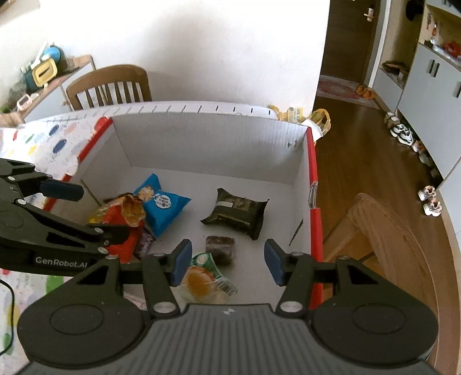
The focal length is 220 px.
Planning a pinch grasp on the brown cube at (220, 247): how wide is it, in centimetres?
around 3.2 centimetres
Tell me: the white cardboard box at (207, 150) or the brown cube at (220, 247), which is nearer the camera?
the brown cube
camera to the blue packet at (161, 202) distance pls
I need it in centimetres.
around 26.1 centimetres
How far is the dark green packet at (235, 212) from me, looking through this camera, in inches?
around 10.1 inches
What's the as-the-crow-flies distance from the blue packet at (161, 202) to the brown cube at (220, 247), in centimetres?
around 9.4 centimetres
